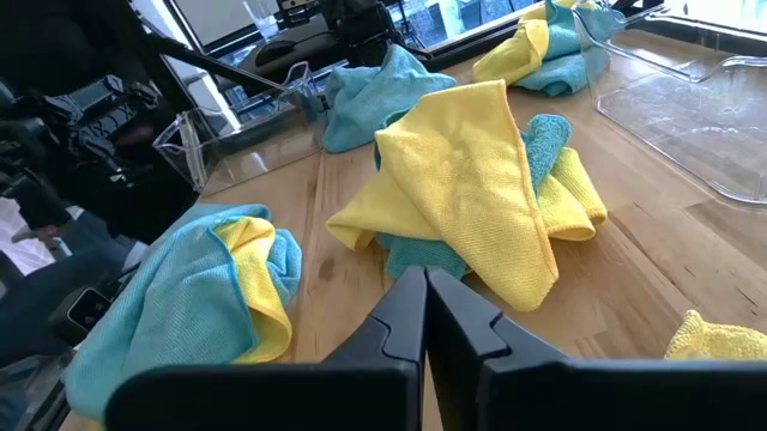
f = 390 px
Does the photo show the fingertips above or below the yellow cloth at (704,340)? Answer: above
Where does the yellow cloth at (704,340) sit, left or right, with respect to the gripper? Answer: right
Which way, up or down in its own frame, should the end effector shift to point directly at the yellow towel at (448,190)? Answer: down
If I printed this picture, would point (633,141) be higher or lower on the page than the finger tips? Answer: higher
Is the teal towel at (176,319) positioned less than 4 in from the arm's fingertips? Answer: no
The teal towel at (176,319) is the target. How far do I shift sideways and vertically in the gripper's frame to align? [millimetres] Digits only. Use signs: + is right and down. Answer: (-171, 116)
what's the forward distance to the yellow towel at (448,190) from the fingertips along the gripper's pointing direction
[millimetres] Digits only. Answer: 183
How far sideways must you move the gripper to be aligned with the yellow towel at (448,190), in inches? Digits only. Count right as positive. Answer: 1.2
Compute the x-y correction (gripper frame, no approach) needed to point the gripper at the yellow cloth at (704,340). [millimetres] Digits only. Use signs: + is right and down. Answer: (140, 66)
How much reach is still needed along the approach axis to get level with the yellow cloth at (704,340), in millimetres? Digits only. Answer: 59
